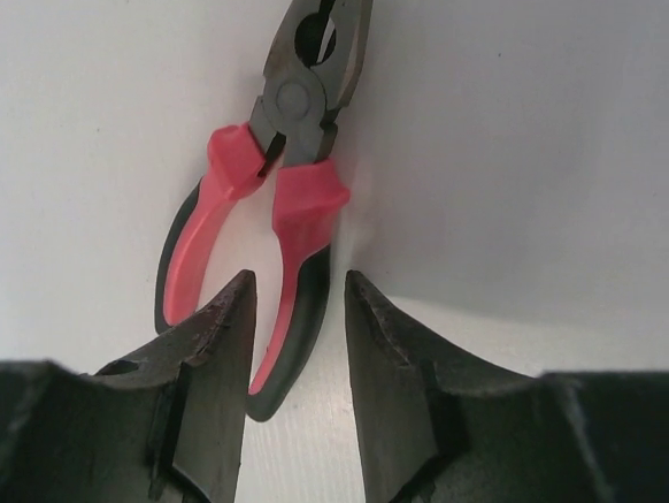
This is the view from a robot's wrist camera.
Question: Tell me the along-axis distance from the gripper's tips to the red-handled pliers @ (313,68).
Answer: Approx. 2.8 cm

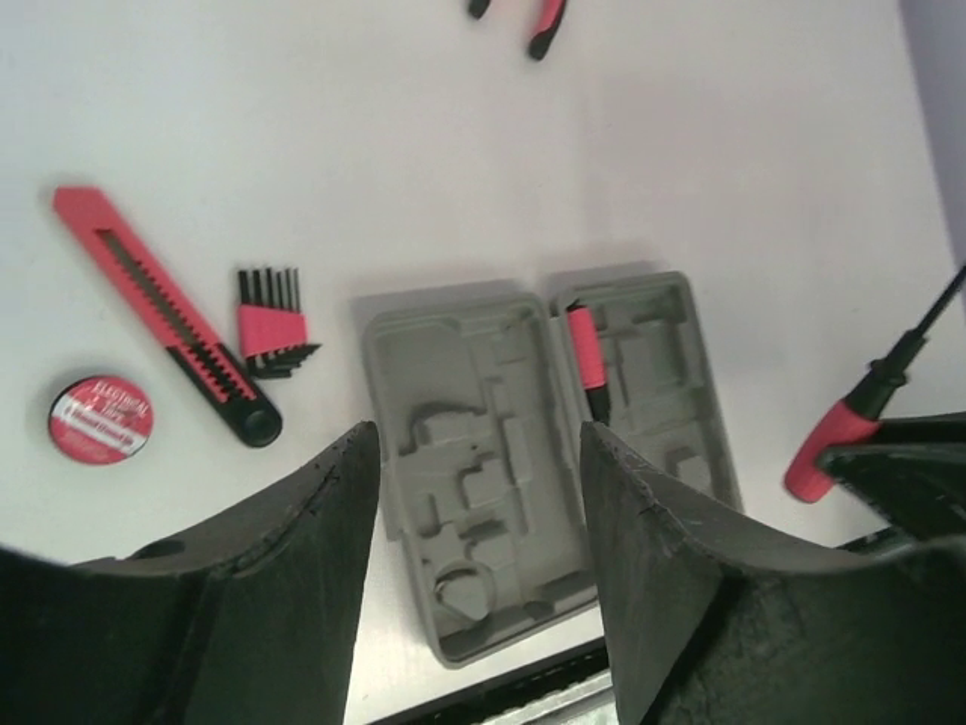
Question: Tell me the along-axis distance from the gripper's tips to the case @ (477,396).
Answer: Approx. 13.8 cm

